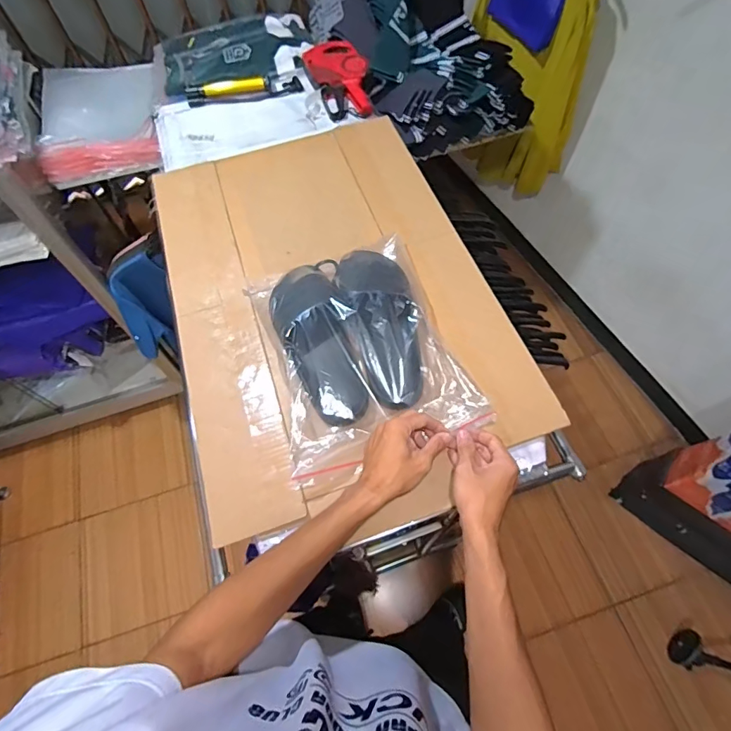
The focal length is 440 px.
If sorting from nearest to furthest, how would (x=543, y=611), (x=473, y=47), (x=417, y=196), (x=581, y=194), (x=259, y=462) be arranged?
1. (x=259, y=462)
2. (x=417, y=196)
3. (x=473, y=47)
4. (x=543, y=611)
5. (x=581, y=194)

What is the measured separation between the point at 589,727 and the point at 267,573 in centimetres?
130.2

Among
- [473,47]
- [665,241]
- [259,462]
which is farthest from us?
[665,241]

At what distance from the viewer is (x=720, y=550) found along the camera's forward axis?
1325 mm

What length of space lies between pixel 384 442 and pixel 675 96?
4.876ft

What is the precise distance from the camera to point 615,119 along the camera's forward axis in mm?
1484

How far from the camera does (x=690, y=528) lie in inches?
53.62

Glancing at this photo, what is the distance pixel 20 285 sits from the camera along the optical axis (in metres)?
1.130

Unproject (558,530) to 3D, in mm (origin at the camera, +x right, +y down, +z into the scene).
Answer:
(629, 537, 1450)

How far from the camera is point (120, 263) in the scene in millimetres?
1154

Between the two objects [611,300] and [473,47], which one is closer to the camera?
[473,47]

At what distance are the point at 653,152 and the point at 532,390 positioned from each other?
128.2 centimetres

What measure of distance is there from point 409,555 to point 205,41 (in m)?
1.542

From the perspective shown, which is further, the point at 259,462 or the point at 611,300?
the point at 611,300

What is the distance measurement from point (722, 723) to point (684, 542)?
45.5 cm

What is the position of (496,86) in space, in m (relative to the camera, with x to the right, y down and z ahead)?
(0.296, -0.631, 1.003)

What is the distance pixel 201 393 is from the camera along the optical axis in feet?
2.215

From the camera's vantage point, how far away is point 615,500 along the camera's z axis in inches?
58.13

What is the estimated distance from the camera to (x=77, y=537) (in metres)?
1.522

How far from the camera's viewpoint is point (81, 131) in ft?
3.644

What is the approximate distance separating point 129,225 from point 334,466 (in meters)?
1.161

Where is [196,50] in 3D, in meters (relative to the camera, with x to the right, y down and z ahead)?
(-0.420, -0.785, 1.106)

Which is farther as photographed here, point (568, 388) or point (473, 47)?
point (568, 388)
